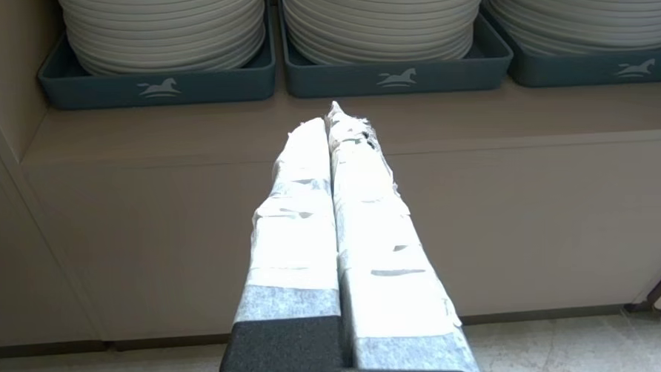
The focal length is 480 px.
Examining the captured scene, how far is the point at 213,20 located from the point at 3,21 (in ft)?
0.650

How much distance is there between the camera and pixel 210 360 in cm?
71.4

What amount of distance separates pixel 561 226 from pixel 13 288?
0.682 metres

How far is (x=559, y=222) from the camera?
606mm

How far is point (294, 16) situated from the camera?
21.08 inches

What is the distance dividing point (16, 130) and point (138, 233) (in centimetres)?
16.5

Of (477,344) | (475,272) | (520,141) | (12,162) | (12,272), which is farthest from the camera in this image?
(477,344)

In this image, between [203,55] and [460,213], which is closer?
[203,55]

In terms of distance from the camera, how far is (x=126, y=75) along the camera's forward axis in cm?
47.7

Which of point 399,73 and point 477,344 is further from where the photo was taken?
point 477,344

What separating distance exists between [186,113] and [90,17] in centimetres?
13.5

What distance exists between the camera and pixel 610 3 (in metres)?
0.510

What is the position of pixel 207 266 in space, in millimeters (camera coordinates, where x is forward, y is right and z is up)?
(579, -151, -98)

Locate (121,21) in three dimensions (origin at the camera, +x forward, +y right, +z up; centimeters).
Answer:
(44.6, -20.8, 16.4)

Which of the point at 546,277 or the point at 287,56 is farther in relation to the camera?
the point at 546,277

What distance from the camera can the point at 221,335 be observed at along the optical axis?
0.715m

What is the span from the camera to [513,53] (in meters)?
0.529

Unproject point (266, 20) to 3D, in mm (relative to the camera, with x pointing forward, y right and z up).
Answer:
(560, -78, 201)

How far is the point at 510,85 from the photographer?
0.554 m

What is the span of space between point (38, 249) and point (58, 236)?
0.124ft

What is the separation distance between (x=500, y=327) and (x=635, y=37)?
45.4 centimetres

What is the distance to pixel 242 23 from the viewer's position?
1.672 ft

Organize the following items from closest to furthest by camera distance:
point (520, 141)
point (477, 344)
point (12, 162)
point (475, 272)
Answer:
point (12, 162) → point (520, 141) → point (475, 272) → point (477, 344)
